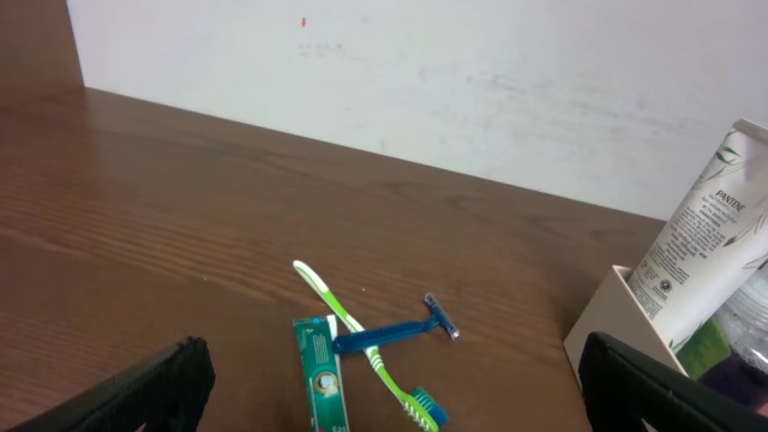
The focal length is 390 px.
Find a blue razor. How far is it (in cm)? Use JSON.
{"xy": [353, 342], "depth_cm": 28.5}
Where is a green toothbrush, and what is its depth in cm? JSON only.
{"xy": [420, 406], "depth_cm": 25.8}
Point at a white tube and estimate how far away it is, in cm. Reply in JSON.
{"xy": [708, 252], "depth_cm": 24.1}
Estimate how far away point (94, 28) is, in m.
0.58
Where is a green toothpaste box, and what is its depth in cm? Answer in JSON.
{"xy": [316, 329], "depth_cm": 29.3}
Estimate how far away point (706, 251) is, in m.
0.24
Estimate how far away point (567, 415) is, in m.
0.28
